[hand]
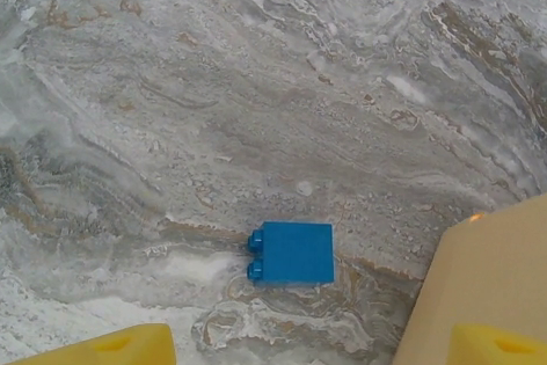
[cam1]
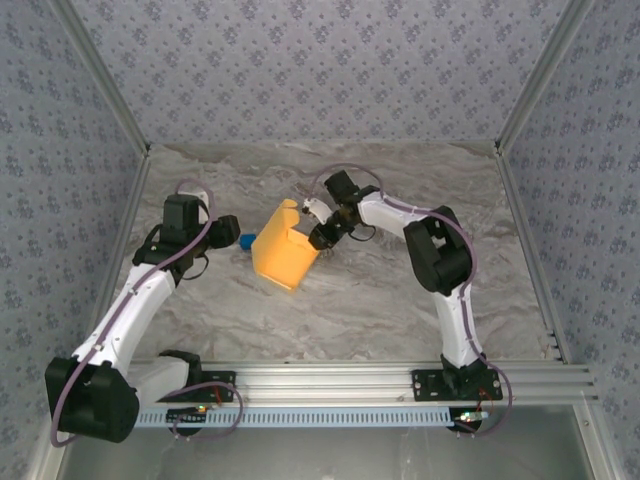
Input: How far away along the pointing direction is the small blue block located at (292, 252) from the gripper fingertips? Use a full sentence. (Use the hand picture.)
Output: Along the gripper's pointing direction, the small blue block located at (292, 252) lies ahead of the fingertips by 5.2 inches.
